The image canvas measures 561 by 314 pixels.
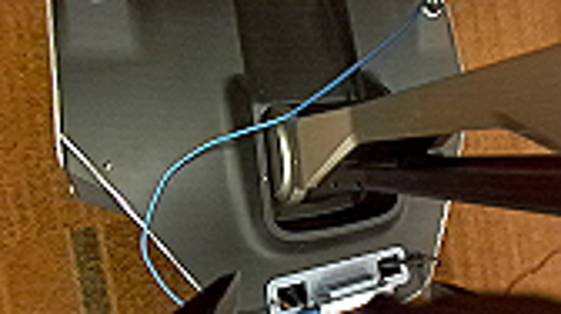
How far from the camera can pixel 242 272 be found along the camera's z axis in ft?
1.269

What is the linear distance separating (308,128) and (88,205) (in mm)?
552

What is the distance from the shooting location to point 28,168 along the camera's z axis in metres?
0.596

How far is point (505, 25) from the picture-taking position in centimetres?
105.4

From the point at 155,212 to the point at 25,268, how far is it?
1.464 feet

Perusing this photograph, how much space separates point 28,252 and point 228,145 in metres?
0.517

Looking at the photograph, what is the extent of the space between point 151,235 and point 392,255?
0.343 m

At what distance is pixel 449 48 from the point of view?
0.560m

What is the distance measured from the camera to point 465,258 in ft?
3.151

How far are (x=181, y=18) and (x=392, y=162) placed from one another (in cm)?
33.2

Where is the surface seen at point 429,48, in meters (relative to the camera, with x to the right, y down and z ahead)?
(0.271, -0.199, 0.552)

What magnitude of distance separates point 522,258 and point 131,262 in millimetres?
1204

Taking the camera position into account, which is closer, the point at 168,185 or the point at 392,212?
the point at 168,185

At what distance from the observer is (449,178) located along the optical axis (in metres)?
0.183

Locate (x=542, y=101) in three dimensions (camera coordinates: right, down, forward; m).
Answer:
(0.114, -0.024, 0.132)

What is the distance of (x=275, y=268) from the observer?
1.321 ft

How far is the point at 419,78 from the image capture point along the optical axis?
1.758ft

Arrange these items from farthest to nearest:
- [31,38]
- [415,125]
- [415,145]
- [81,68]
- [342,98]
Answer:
[31,38], [342,98], [81,68], [415,145], [415,125]

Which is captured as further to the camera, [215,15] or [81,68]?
[215,15]

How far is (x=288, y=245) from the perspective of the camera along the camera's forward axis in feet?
1.345

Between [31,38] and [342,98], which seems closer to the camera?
[342,98]

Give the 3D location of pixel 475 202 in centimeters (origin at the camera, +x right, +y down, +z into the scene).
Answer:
(10.9, 2.5, 16.9)

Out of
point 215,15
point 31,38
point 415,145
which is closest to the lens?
point 415,145
